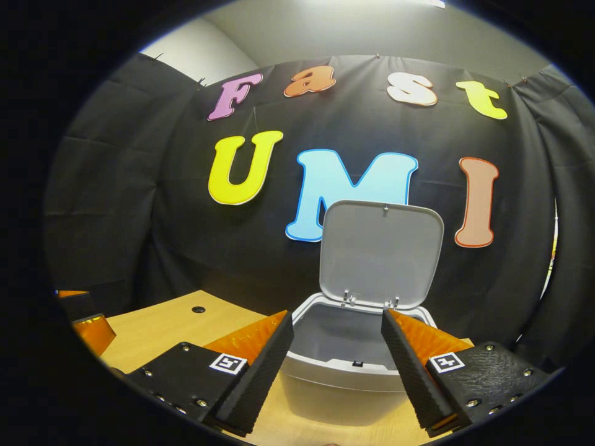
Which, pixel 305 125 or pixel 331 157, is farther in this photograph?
pixel 305 125

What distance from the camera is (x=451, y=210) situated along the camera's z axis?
404 millimetres

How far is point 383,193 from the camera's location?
1.505ft

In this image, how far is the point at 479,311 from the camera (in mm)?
366

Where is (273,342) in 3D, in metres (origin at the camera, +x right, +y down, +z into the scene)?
(-0.018, 0.078, 0.095)

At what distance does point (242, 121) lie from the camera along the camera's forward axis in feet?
2.298

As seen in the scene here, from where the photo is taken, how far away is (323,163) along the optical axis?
0.535m

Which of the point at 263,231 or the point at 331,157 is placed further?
the point at 263,231

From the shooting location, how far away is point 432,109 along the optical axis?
1.401ft

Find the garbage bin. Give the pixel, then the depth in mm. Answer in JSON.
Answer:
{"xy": [341, 378], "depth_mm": 152}

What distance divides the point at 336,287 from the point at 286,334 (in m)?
0.204

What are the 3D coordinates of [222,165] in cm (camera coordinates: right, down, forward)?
(-29.3, -24.3, 68.8)

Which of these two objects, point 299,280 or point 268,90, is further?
point 268,90

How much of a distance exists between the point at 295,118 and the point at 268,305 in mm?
746

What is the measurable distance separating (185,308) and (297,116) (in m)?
0.909

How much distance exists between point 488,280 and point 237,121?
1.142m

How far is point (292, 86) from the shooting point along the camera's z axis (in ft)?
2.117

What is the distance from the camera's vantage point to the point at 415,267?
0.813 feet

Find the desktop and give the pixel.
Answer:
(167, 327)
